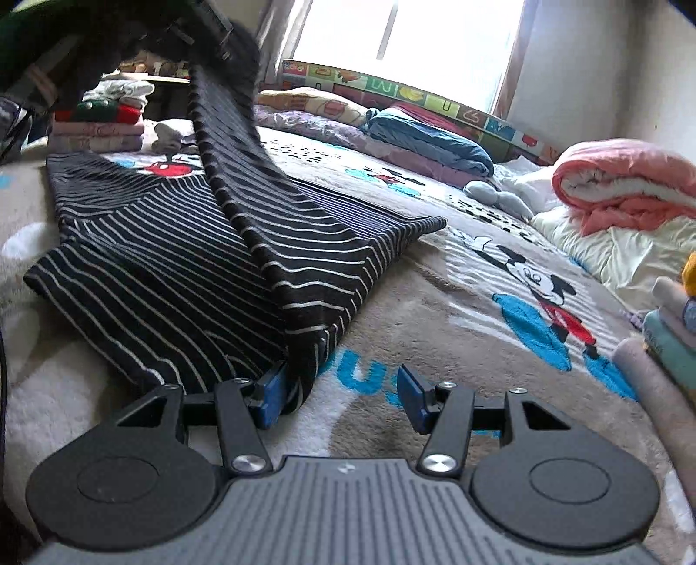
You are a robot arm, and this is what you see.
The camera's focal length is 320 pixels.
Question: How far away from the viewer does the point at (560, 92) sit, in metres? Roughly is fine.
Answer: It's roughly 1.22 metres from the lens.

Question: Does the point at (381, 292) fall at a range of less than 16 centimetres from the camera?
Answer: No

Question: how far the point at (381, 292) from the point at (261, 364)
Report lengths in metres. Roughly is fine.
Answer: My estimate is 0.13 metres.

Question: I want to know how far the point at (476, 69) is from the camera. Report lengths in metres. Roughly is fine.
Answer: Roughly 1.39 metres from the viewpoint.

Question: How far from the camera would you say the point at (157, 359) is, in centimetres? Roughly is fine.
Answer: The camera is 12 centimetres from the point at (157, 359).

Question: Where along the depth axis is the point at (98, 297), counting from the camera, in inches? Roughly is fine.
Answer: The camera is 5 inches from the point at (98, 297).

